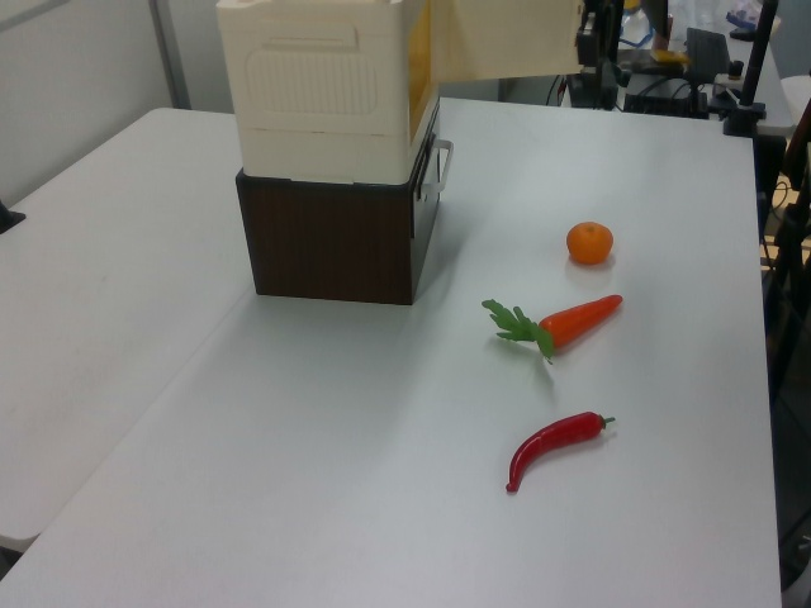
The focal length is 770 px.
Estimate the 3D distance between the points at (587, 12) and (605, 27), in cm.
3.7
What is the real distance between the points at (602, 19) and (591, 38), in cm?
4.6
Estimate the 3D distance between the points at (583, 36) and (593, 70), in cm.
7.3
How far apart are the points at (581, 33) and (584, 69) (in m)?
0.074
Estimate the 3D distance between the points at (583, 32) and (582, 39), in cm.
1.0
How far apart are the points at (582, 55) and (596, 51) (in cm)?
2.2
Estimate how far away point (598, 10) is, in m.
1.022
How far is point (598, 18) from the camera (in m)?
1.026
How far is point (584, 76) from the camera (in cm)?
109.5
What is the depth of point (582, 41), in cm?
103.0
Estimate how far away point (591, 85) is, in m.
1.099
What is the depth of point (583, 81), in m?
1.107
